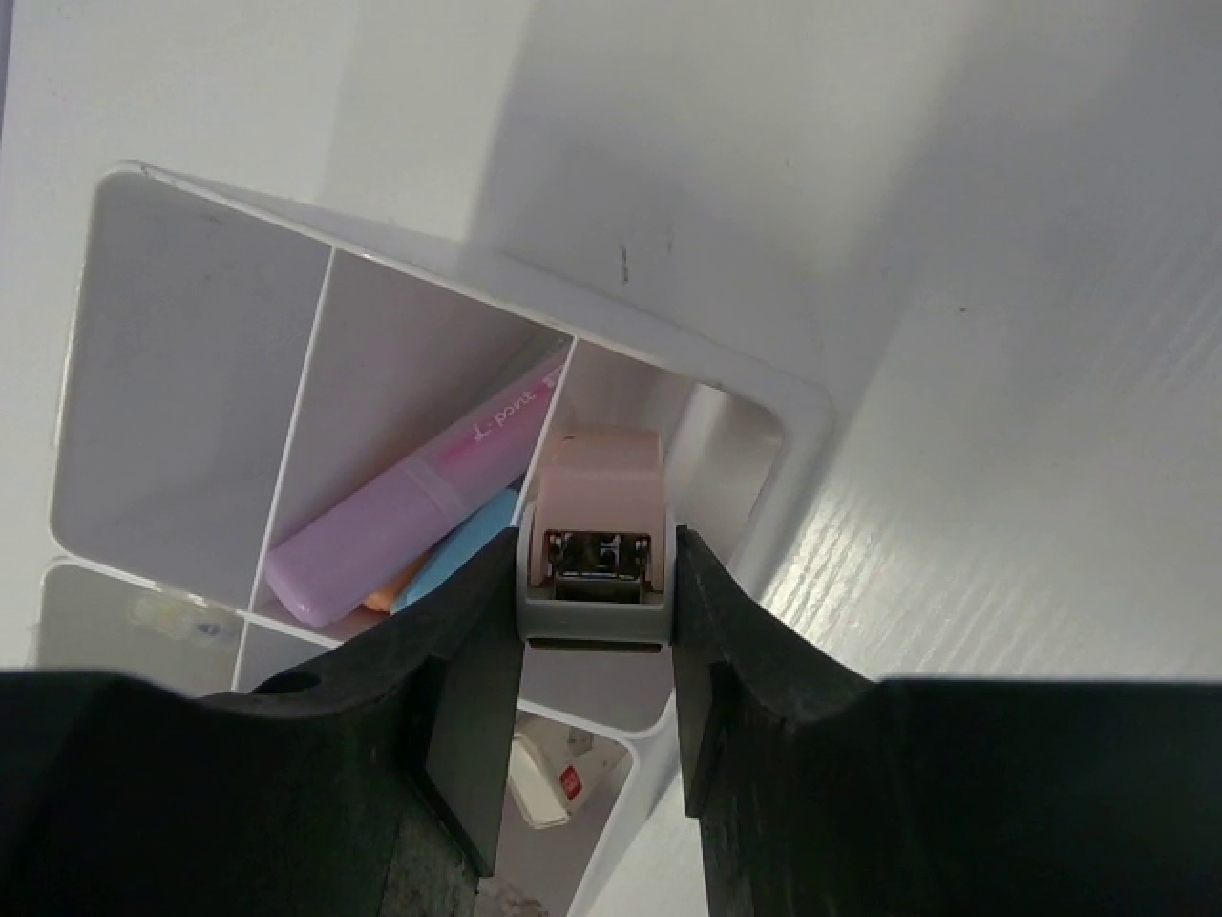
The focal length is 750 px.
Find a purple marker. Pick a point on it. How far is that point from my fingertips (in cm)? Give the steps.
Where the fingertips would meet: pixel (598, 549), depth ≈ 14.9 cm
Purple marker: pixel (417, 501), depth ≈ 18.2 cm
Forward = object depth − fingertip depth = 18.2 − 14.9 = 3.3 cm
Right of the fingertips ≈ -4.5 cm
Down from the fingertips ≈ -0.7 cm
Total distance = √(forward² + right² + down²) = √(3.3² + (-4.5)² + (-0.7)²) = 5.6 cm
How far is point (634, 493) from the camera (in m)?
0.133
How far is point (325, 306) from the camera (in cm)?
16.1
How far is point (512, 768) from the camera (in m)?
0.228
